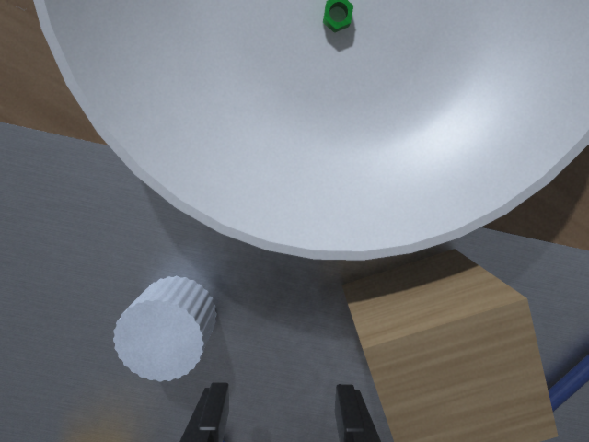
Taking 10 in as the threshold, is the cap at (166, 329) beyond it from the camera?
no
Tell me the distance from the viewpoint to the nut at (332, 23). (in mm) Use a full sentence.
The camera sees the nut at (332, 23) at a depth of 130 mm.
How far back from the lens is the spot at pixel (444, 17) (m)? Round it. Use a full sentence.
From the lens, the spot at pixel (444, 17) is about 0.13 m away.
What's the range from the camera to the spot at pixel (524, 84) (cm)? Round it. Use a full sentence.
The spot at pixel (524, 84) sits 13 cm from the camera.
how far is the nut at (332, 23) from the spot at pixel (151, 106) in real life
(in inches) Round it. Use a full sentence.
The straight-line distance between the spot at pixel (151, 106) and the nut at (332, 23) is 3 in.
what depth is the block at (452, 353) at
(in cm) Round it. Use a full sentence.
The camera sees the block at (452, 353) at a depth of 11 cm.
